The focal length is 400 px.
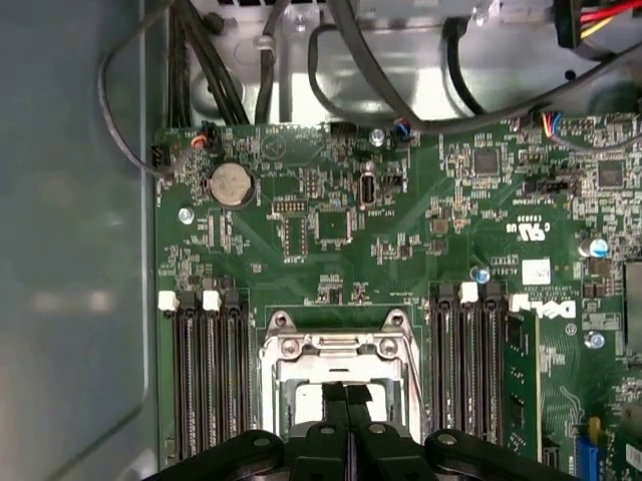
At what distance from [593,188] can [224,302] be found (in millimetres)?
183

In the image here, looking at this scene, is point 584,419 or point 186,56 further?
point 186,56

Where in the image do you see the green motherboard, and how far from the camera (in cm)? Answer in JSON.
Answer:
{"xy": [421, 242], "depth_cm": 19.0}

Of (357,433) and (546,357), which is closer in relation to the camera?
(357,433)

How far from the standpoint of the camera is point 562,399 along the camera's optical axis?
0.612 ft

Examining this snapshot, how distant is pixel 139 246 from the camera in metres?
0.19

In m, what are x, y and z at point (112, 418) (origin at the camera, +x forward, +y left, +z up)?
(0.162, 0.086, -0.071)

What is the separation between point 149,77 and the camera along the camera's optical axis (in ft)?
0.65

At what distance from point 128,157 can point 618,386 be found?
245 mm

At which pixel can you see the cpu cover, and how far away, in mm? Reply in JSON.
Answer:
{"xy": [336, 347], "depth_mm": 185}

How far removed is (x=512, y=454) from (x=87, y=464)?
0.477 ft

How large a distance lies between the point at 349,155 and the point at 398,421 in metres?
0.13

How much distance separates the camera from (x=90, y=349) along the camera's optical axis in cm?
15.0

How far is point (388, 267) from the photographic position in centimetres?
19.1

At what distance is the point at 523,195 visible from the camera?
0.617ft

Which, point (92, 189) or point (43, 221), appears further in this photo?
point (92, 189)

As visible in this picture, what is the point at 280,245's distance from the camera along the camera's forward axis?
7.63 inches

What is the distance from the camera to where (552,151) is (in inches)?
7.39

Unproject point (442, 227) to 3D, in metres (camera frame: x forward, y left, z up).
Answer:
(0.188, -0.058, 0.009)
